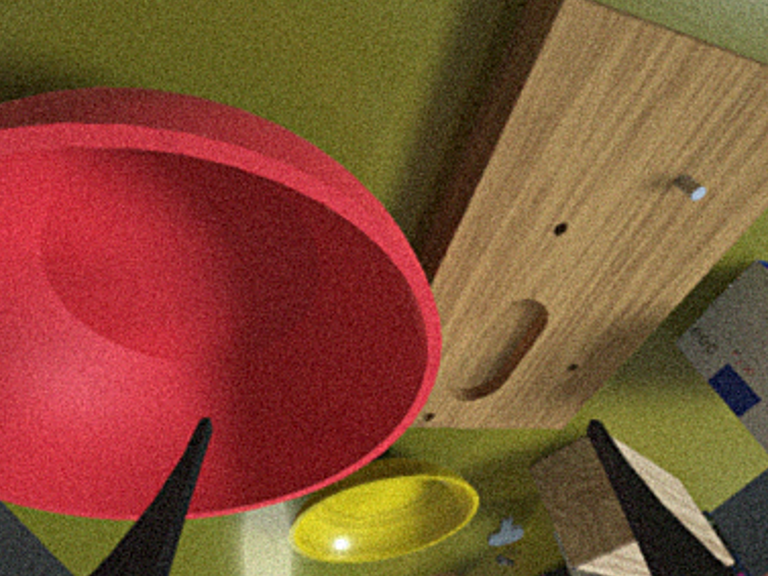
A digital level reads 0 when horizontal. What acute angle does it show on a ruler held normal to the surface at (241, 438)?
23 deg
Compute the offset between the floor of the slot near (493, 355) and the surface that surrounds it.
0.7 centimeters
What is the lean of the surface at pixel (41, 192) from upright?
52 deg
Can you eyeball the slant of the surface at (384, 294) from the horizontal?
61 deg
